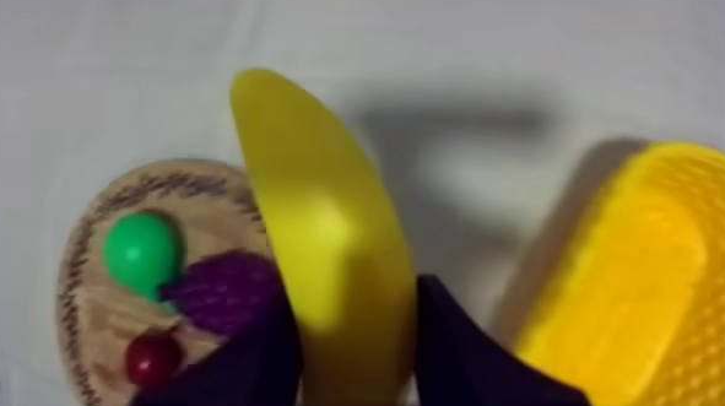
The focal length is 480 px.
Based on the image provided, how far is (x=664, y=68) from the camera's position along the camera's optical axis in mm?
339

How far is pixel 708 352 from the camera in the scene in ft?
0.934

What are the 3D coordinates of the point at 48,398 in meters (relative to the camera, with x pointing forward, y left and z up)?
(0.424, 0.359, -0.221)

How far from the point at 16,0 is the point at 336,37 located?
0.455 m

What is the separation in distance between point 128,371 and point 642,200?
1.465 feet

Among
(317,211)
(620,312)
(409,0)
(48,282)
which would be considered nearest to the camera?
(317,211)

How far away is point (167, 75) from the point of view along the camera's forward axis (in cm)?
41.1

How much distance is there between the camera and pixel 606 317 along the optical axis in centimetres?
33.5

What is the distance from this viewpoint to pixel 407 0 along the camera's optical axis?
37.8 centimetres

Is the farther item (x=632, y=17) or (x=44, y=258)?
(x=44, y=258)

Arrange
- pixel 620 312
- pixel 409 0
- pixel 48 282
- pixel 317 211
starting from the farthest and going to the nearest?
1. pixel 48 282
2. pixel 409 0
3. pixel 620 312
4. pixel 317 211

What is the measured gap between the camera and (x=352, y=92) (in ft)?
1.249

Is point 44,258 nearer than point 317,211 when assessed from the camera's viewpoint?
No

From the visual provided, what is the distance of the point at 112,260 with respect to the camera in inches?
13.96

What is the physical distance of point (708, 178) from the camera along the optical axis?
0.874 feet

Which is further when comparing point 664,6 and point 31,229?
point 31,229

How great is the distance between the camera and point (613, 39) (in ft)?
1.141

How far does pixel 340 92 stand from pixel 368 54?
40 mm

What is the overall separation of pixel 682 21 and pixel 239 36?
1.325ft

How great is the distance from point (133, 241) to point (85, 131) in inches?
6.35

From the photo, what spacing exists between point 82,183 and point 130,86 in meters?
0.109

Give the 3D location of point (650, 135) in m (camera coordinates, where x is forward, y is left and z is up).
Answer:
(0.339, -0.237, 0.056)

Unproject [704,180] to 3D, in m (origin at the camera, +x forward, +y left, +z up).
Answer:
(0.275, -0.242, 0.016)
